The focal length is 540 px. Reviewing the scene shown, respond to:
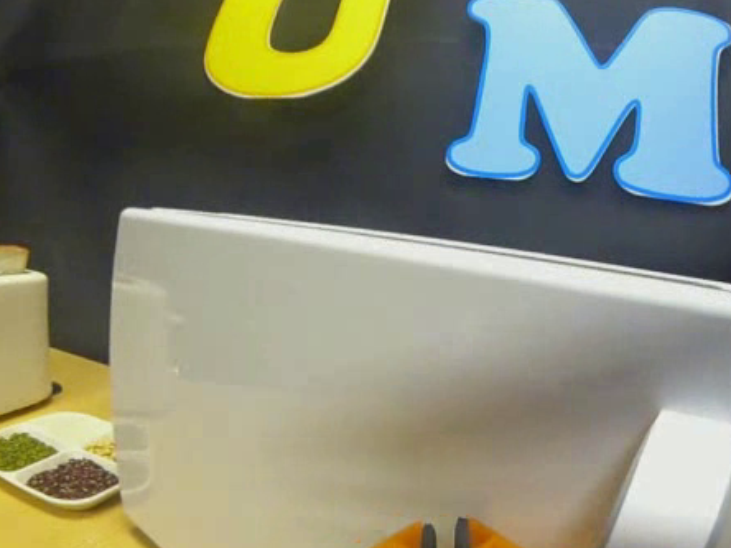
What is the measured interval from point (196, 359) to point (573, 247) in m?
0.445

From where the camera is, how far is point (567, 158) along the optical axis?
1.828ft

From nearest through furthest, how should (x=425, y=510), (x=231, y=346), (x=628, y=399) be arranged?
(x=628, y=399) → (x=425, y=510) → (x=231, y=346)

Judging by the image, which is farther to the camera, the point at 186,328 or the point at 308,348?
the point at 186,328

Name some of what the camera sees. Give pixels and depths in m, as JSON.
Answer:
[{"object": "white microwave door", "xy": [440, 392], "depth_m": 0.152}, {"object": "white tray", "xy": [50, 461], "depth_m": 0.383}]

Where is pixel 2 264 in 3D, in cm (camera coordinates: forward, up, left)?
(47.9, 2.1, 38.9)

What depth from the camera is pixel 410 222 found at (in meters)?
0.612

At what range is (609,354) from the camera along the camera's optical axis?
0.125 metres

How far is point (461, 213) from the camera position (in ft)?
1.947

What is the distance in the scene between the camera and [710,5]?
1.672 ft

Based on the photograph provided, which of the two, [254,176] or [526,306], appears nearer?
[526,306]

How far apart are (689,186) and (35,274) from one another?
2.382 feet

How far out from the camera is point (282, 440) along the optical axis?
0.628 ft

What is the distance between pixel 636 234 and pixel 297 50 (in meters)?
0.513

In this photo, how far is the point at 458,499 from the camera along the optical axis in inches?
5.73

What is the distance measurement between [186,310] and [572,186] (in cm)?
46.1

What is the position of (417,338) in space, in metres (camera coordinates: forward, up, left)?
(0.157, -0.022, -0.015)

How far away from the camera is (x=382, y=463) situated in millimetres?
163
